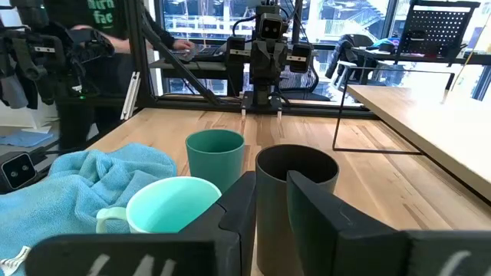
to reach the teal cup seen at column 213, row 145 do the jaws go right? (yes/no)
no
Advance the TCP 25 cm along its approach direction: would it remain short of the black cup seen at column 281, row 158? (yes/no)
no
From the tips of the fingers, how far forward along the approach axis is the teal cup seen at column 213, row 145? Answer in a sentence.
Along the tool axis, the teal cup seen at column 213, row 145 sits beyond the tool tip by 9.9 in.
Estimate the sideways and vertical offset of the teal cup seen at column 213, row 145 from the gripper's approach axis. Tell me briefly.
Go 2.6 in left and 3.3 in down.
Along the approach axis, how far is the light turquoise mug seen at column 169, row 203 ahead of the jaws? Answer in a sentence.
The light turquoise mug seen at column 169, row 203 lies ahead of the gripper tips, along the gripper axis, by 5.2 in.
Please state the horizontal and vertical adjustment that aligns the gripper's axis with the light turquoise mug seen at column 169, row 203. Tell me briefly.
Go 3.9 in left and 4.2 in down.
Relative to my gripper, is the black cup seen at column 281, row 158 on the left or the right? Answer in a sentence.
To line up with the black cup seen at column 281, row 158, the gripper must shift right.
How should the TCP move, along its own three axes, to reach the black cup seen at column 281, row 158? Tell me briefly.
Shift 0.9 in right, 2.2 in down and 5.7 in forward.
